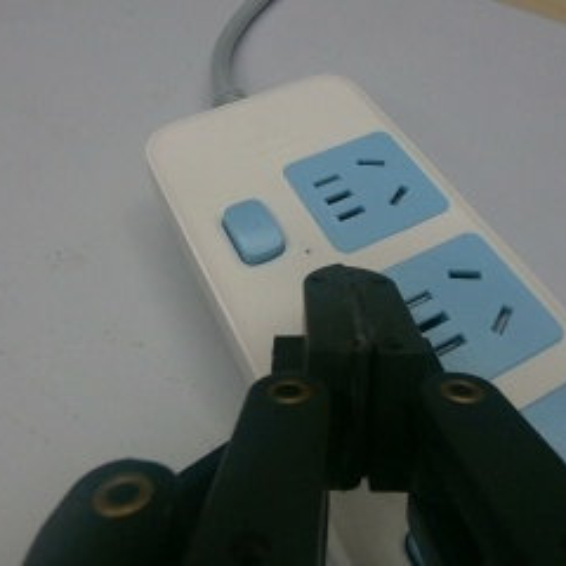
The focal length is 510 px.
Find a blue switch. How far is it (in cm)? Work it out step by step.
Position in the image: (255, 232)
Edges: (232, 242), (274, 220)
Size in pixels = sqrt((274 - 232)**2 + (242 - 220)**2) = 47 px
Physical size ~ 1.2 cm
Distance = focal length * physical size / size in pixels = 510 * 1.2 / 47 = 13.0 cm
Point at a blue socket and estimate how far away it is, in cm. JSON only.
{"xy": [472, 305], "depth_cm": 11.6}
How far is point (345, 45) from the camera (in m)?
0.221
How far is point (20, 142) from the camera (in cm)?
18.8
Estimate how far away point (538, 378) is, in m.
0.107
